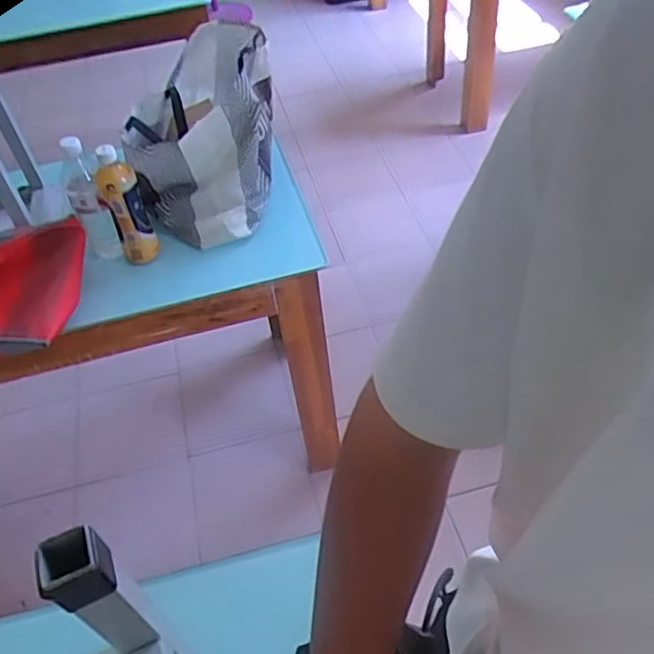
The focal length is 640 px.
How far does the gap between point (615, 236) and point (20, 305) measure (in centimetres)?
105.9

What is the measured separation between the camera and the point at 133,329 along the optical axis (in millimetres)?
1141

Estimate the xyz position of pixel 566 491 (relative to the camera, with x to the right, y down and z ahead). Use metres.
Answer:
(0.096, 0.066, 0.256)

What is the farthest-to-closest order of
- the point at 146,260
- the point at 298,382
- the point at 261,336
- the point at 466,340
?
1. the point at 261,336
2. the point at 298,382
3. the point at 146,260
4. the point at 466,340

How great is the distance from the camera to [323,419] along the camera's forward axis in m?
1.522

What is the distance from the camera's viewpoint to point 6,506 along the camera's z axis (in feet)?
5.633

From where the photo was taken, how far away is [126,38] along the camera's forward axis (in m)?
2.300

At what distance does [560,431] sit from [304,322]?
1.020 metres

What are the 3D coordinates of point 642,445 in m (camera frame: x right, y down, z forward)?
(0.104, 0.039, 0.211)

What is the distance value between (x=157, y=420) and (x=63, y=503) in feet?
1.075

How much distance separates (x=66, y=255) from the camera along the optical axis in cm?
109.8

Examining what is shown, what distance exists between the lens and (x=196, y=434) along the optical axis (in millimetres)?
1786

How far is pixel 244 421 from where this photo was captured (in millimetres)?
1798

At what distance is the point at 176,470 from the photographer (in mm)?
1740

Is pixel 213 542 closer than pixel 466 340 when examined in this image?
No

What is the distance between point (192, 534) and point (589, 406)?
5.360 ft

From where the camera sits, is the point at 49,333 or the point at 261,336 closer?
the point at 49,333

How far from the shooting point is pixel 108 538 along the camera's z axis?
166.7 centimetres

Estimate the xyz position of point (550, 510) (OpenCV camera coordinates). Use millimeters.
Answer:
(94, 77, 269)

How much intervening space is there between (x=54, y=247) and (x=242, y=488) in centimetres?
88.9

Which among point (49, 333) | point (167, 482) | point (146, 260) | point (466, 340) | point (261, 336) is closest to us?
point (466, 340)

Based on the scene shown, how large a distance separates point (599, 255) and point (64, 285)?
102.3 cm

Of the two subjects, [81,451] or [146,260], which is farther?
[81,451]
